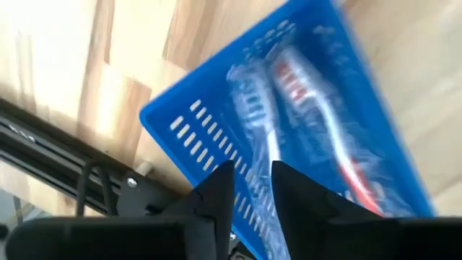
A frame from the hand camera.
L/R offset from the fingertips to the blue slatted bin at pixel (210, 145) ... Left: 2.6 centimeters.
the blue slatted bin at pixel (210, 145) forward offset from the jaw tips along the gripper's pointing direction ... 5.7 centimeters.
